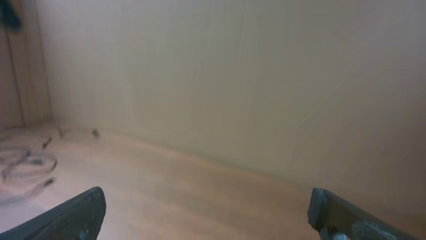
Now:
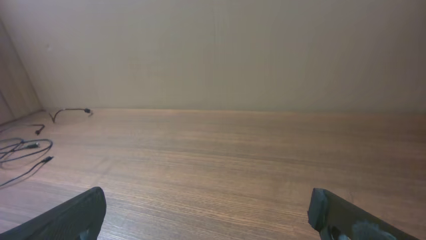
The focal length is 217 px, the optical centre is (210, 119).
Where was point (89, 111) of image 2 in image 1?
[96, 134]
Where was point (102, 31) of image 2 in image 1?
[129, 67]
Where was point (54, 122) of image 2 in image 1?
[61, 137]
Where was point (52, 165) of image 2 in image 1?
[53, 190]
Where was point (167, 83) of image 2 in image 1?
[176, 126]
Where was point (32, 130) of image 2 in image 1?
[39, 142]
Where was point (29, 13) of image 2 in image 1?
[68, 35]
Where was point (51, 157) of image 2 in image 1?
[53, 180]
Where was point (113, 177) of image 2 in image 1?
[109, 219]
